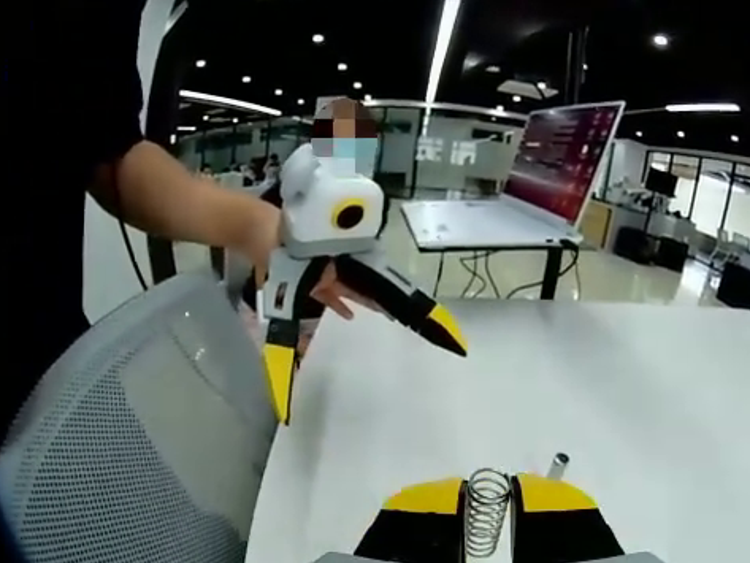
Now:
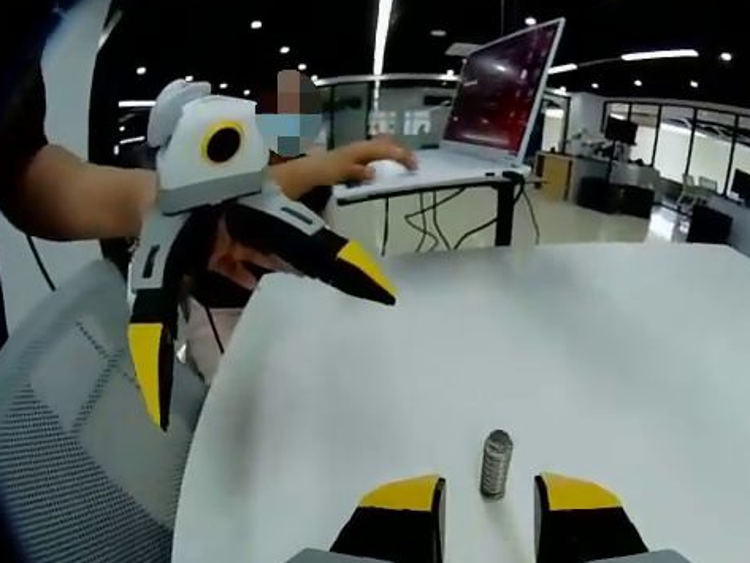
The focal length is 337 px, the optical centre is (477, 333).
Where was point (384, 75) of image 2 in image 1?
[436, 103]
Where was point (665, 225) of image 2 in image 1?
[696, 280]
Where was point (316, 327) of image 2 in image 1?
[388, 355]
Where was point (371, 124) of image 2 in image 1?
[419, 149]
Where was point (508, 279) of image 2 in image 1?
[551, 331]
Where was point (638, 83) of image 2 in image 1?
[680, 134]
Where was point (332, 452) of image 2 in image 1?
[410, 461]
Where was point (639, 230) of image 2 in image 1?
[671, 284]
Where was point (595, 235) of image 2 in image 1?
[629, 286]
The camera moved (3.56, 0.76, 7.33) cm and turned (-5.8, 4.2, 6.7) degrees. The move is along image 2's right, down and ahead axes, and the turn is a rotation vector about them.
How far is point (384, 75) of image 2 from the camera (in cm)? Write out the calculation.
In image 1: (436, 103)
Lens distortion: too large to triangulate
Estimated depth ≈ 418.8 cm
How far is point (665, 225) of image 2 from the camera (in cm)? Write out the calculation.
In image 1: (696, 280)
Lens distortion: too large to triangulate
Estimated depth ≈ 432.5 cm
